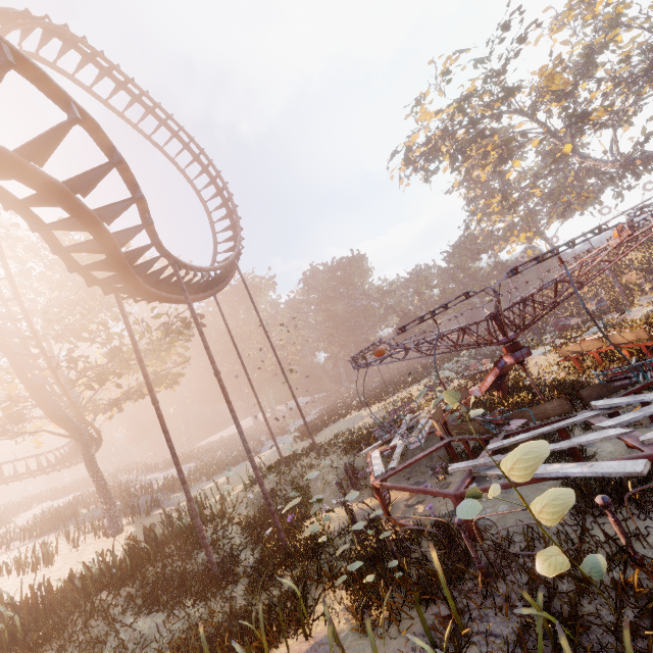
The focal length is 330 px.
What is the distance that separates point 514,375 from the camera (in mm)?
16406

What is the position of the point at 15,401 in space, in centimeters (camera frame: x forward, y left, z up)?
(1675, 1594, -385)

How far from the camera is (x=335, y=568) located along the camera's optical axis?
7.45 meters

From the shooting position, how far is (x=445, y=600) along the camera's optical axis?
5.00 metres

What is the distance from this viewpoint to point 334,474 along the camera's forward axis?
13734mm

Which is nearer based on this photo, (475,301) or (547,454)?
(547,454)

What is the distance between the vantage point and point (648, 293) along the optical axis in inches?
973

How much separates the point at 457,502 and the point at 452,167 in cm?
3401

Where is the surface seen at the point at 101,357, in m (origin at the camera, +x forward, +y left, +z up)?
(27.62, 19.04, -2.63)

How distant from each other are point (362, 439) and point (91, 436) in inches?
722

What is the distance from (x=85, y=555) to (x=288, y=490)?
11.3 m

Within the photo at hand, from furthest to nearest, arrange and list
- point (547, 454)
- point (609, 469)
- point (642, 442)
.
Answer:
point (642, 442)
point (609, 469)
point (547, 454)

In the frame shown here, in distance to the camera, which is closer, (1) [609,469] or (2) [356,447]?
(1) [609,469]

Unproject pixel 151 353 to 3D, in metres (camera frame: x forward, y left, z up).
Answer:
(22.56, 12.09, -1.87)

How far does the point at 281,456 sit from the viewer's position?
17438 mm

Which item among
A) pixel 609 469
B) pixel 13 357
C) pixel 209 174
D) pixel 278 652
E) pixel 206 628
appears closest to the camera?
pixel 609 469

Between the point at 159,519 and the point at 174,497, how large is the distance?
6243 mm

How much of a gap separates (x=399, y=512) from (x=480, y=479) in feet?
8.64

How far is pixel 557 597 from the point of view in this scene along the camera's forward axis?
4.07m

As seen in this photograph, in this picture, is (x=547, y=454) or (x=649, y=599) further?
(x=649, y=599)

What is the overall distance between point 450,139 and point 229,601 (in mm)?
41051

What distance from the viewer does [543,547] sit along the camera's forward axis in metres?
4.75

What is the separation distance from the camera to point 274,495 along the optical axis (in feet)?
47.0
